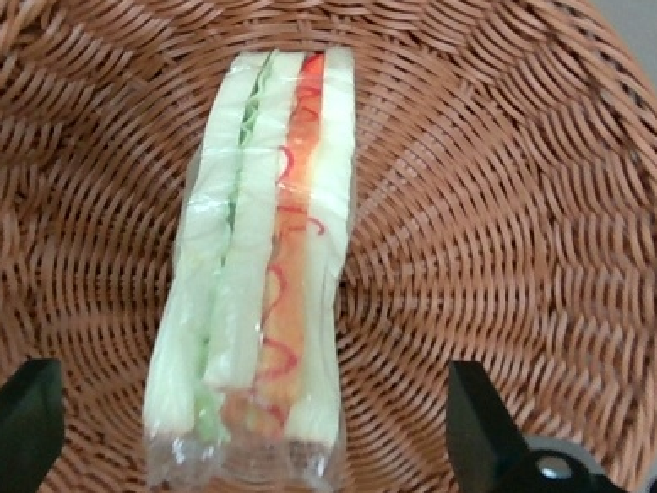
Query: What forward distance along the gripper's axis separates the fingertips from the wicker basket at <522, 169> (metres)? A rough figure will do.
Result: 0.11 m
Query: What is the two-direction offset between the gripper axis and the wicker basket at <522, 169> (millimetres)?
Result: 101 mm to the right, 30 mm up
